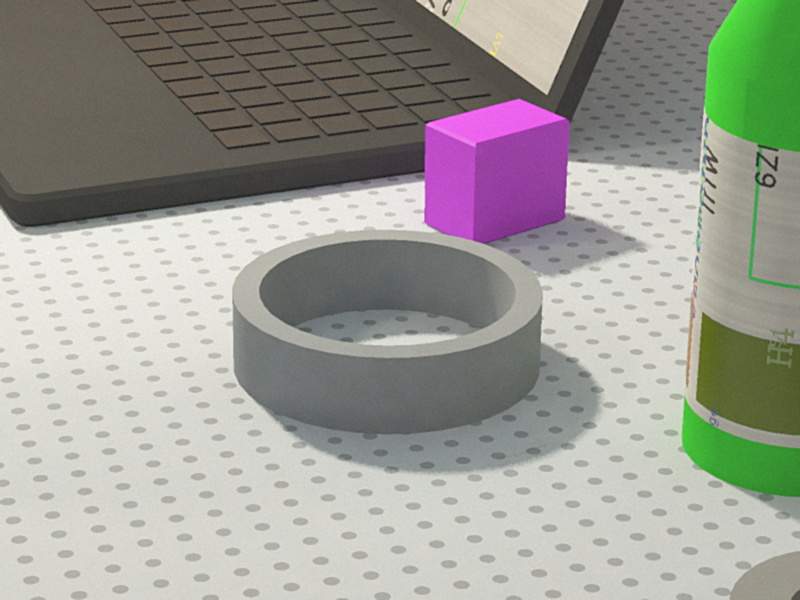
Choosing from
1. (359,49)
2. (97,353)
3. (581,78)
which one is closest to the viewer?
(97,353)

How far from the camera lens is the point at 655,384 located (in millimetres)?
694

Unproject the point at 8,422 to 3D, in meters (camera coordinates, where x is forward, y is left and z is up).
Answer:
(0.667, 0.111, -0.035)

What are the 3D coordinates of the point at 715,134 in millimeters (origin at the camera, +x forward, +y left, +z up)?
(611, -82, 43)

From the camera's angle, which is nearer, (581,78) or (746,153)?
(746,153)

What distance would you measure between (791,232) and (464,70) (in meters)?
0.33

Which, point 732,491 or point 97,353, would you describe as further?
point 97,353

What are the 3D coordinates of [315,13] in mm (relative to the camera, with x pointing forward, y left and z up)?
(973, 35, 119)

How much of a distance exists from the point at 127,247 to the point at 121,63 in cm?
15.4

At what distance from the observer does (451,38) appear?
0.93 metres

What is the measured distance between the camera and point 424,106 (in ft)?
2.86

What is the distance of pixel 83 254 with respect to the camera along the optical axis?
0.78m

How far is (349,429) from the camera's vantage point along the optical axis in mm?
664

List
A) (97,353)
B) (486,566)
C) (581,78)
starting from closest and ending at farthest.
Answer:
(486,566), (97,353), (581,78)

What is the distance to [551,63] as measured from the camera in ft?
2.84

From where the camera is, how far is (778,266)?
1.993 feet

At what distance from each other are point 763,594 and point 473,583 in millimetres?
77

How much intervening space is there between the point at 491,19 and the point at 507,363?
0.27 m

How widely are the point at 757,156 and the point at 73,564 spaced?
0.664 feet

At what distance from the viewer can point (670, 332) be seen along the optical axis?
72.7 cm

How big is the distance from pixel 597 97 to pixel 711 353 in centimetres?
30.6

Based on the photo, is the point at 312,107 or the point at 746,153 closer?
the point at 746,153

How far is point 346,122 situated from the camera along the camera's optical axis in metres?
0.86
